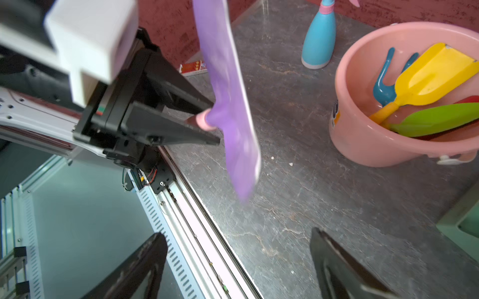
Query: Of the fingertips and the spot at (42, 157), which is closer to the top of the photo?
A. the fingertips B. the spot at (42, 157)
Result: B
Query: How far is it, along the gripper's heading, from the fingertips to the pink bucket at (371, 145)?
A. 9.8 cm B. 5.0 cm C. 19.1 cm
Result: C
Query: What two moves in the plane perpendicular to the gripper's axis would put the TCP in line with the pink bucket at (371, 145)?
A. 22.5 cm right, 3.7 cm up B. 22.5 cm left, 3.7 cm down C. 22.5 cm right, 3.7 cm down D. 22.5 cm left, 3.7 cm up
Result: C
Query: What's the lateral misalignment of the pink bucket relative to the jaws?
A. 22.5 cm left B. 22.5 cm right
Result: B
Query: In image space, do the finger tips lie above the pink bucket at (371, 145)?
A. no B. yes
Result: A
